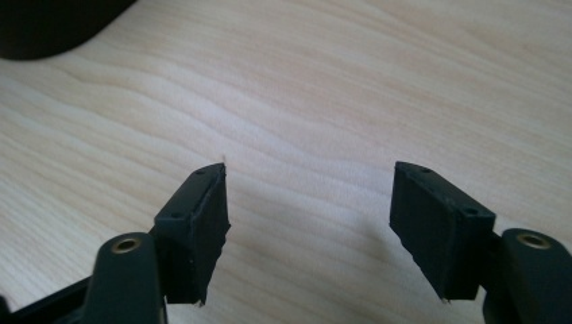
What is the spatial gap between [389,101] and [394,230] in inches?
2.94

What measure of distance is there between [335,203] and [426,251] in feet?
0.171

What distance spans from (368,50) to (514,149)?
87 mm

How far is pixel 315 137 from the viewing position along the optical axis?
0.140 meters

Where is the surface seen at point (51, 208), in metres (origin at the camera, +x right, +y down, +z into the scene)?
(-0.102, 0.020, 0.127)

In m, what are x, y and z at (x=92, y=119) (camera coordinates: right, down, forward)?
(-0.098, -0.021, 0.147)

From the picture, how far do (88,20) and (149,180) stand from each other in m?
0.108

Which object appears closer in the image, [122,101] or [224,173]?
[224,173]

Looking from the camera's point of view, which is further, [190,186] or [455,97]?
[455,97]

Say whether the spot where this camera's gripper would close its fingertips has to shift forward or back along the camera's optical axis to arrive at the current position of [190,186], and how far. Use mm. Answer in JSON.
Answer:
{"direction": "back", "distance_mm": 32}

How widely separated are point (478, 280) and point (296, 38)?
14.7 centimetres

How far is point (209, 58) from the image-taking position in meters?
0.164

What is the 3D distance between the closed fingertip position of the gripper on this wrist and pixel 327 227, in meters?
0.024

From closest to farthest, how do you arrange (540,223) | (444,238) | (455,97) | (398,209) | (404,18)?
(444,238) → (398,209) → (540,223) → (455,97) → (404,18)

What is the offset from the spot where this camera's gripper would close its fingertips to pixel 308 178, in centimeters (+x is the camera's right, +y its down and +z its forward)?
(0.1, 0.1, 1.9)

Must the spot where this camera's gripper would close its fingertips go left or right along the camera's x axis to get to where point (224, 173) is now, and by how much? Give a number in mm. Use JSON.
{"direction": "left", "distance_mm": 28}

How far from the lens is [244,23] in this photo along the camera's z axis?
6.95 inches

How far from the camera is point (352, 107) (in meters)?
0.147

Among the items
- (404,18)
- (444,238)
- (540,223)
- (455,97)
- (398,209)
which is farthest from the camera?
(404,18)

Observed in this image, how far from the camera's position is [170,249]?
0.066 meters

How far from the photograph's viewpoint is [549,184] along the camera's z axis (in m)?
0.128

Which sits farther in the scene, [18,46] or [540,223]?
[18,46]

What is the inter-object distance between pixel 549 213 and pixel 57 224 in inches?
8.21

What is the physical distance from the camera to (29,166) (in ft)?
0.448

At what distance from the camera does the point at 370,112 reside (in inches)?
5.72

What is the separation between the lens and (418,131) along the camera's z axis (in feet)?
0.460

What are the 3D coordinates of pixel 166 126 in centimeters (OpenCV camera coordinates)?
(-5.9, -1.8, 14.4)
